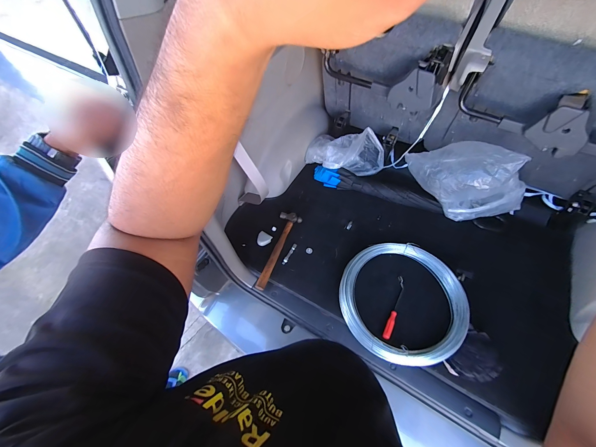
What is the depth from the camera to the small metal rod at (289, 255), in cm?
99.3
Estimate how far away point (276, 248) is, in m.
0.979
